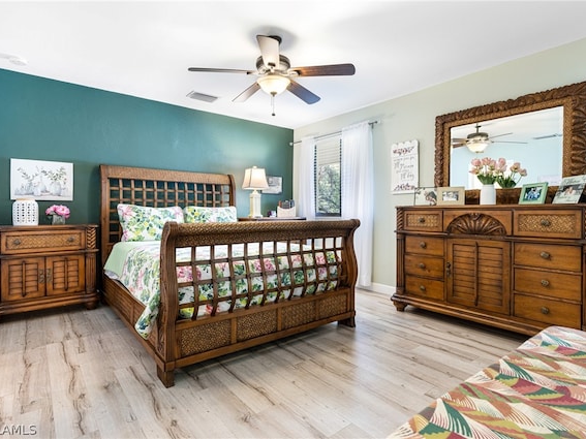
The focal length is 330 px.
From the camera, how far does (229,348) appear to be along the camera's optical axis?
2.29 meters

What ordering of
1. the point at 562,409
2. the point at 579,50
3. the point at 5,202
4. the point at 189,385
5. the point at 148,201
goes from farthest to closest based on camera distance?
1. the point at 148,201
2. the point at 5,202
3. the point at 579,50
4. the point at 189,385
5. the point at 562,409

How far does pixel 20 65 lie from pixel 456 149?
15.2 feet

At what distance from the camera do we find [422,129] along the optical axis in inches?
155

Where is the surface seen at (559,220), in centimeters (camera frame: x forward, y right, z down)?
(255, 207, 1)

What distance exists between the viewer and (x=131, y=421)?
1.70 m

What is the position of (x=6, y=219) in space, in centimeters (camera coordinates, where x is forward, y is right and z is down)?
(348, -302, 0)

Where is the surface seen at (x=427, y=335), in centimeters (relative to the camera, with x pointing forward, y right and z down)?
(293, 120, 103)

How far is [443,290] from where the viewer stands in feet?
10.7

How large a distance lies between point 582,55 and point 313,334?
3.31 metres

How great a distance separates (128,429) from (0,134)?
135 inches

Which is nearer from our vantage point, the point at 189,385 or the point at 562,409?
the point at 562,409

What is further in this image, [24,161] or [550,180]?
[24,161]

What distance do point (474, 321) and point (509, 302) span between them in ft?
1.20

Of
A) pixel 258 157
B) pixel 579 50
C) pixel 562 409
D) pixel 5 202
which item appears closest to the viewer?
pixel 562 409

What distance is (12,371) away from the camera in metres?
2.21

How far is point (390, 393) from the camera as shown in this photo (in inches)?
78.1

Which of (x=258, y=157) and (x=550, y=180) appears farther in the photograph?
(x=258, y=157)

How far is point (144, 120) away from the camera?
429 cm

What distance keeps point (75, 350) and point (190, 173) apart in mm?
2627

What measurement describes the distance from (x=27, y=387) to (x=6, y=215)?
229 centimetres

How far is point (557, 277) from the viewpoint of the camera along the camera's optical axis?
258 centimetres

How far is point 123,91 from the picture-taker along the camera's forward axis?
404 centimetres
